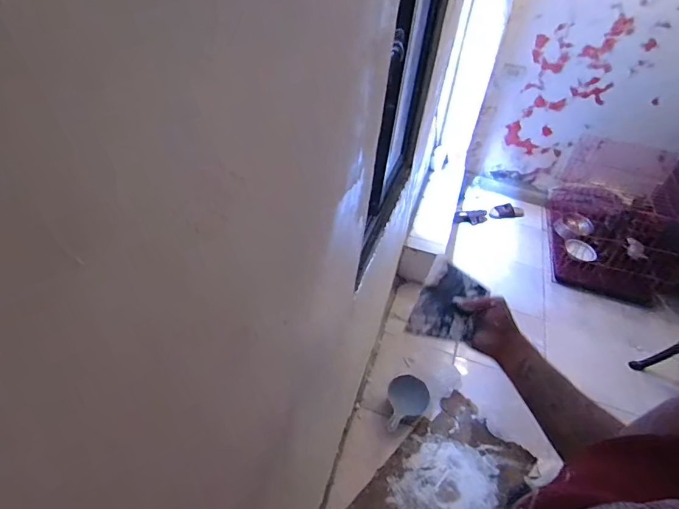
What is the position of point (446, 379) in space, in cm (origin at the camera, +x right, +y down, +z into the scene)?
(46.4, 53.8, 180.8)

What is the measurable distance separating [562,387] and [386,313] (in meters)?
1.553

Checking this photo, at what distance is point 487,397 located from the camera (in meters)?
1.739

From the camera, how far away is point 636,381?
203.6 centimetres

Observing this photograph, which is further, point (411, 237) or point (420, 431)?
point (411, 237)

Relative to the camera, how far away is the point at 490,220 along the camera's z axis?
281.2 centimetres

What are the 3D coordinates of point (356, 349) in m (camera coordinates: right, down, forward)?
(0.073, 0.410, 1.813)

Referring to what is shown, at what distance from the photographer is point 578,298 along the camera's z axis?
2.370 meters

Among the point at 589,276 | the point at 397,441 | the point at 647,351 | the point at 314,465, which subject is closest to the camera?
the point at 314,465

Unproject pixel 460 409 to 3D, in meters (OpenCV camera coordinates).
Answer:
(0.502, 0.643, 1.737)

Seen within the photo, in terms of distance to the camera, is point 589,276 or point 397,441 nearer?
point 397,441

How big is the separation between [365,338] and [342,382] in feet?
0.849

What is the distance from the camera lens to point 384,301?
204.6cm

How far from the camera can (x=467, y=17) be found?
7.522ft

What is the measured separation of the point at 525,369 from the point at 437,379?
130.6 cm

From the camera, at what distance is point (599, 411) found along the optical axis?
0.503 m

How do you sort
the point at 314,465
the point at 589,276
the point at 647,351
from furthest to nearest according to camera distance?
the point at 589,276 → the point at 647,351 → the point at 314,465

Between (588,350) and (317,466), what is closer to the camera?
(317,466)

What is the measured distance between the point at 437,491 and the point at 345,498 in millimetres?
338

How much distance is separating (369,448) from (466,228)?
1636 mm

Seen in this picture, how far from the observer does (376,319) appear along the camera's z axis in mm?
1952

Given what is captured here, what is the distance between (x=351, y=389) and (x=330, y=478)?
1.170ft

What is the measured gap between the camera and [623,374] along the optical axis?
206.5cm
